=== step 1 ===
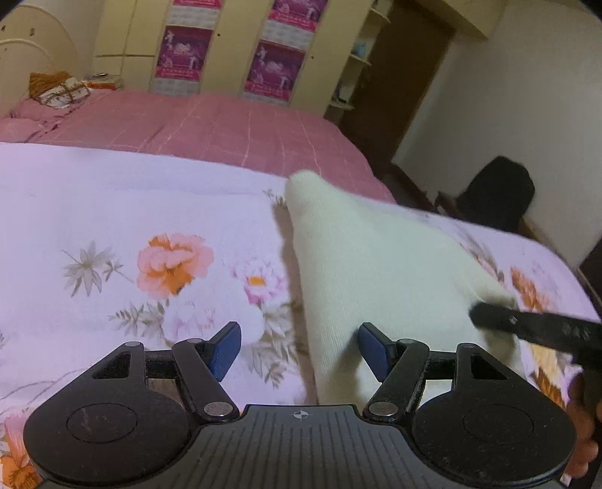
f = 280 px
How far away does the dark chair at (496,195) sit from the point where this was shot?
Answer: 180.9cm
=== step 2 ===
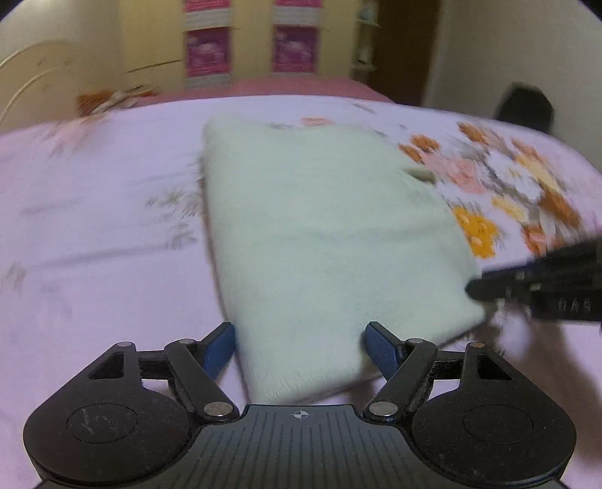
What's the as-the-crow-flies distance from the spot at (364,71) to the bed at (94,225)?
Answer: 305.7cm
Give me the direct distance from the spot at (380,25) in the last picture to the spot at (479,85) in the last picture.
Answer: 119.1cm
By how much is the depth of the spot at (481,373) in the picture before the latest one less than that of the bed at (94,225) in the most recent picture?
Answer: 15.8cm
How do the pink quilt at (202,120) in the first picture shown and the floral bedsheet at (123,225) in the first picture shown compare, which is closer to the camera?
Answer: the floral bedsheet
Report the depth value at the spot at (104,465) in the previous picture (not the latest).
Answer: 3.5cm
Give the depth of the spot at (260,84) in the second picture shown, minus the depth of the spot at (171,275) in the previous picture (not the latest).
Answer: 135.4cm
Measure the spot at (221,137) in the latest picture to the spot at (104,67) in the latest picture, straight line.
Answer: 209.6cm
